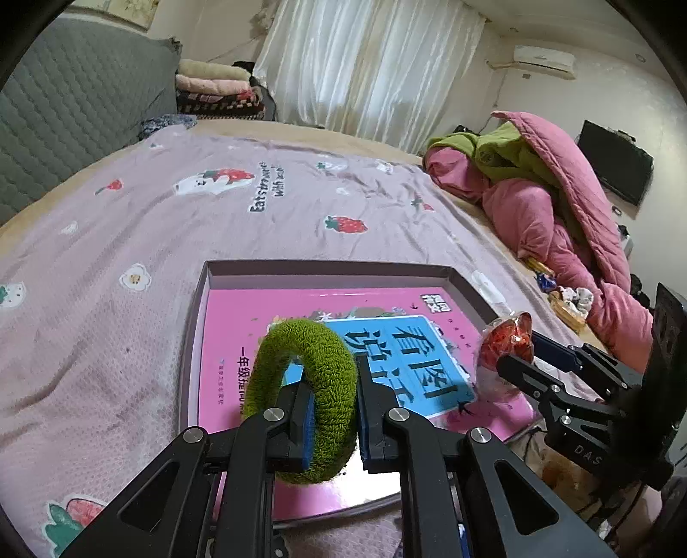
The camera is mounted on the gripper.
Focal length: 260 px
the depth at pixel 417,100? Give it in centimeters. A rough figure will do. 223
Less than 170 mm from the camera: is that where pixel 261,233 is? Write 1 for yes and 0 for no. 0
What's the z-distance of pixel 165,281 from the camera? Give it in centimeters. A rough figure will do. 23
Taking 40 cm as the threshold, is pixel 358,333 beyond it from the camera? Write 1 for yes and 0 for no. 0
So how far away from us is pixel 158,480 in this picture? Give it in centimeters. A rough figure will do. 4
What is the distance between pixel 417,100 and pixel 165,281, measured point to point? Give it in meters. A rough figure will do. 3.08
